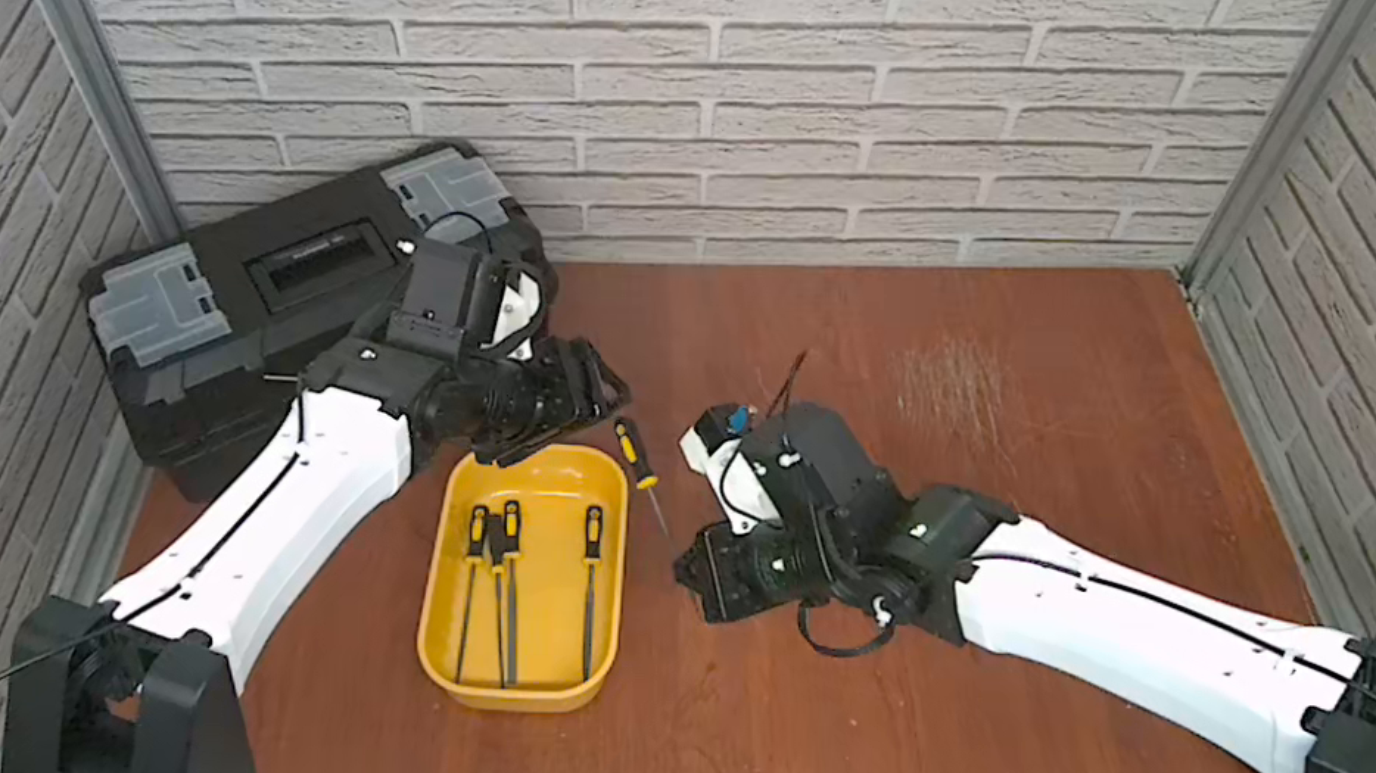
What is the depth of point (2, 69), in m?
0.92
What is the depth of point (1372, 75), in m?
1.00
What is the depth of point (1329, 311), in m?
1.05
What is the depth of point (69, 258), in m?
1.03
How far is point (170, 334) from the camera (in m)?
0.93
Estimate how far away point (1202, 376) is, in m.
1.15
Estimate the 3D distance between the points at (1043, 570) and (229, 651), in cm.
40.2
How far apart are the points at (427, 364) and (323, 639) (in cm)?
42.9
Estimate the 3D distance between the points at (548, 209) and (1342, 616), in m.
0.90
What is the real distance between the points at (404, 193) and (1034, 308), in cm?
70.1
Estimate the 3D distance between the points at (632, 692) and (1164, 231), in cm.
81.7
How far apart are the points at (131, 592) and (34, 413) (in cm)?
59.8
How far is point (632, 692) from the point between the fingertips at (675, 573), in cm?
14.8
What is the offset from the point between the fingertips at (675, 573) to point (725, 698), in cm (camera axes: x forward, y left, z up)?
8.5, -4.6, -12.3
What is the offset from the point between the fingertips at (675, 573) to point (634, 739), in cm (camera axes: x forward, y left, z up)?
6.0, 3.2, -15.0
